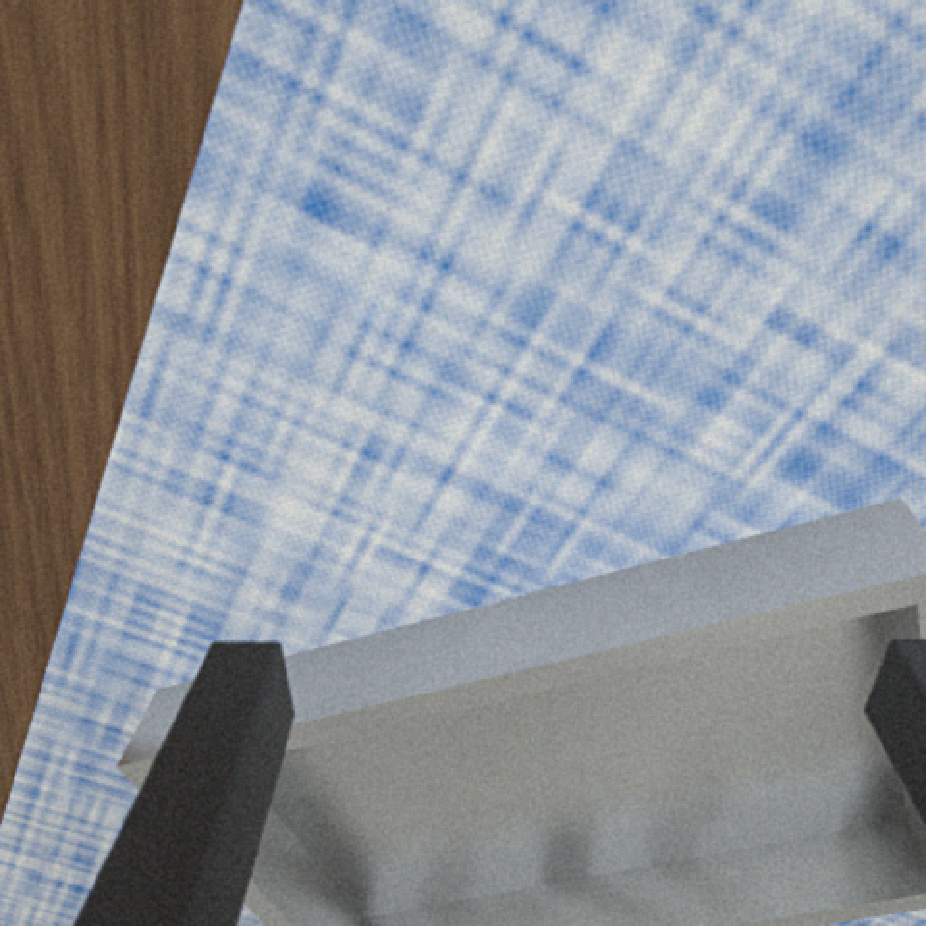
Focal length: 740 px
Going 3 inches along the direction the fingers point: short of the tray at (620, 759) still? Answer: no
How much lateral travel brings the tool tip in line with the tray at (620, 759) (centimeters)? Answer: right by 2.2 centimeters
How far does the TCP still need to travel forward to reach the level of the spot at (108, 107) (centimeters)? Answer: 7.0 centimeters
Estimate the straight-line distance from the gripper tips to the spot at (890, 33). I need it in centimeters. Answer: 11.2 centimeters
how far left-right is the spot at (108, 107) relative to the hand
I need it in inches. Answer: left by 3.1 inches
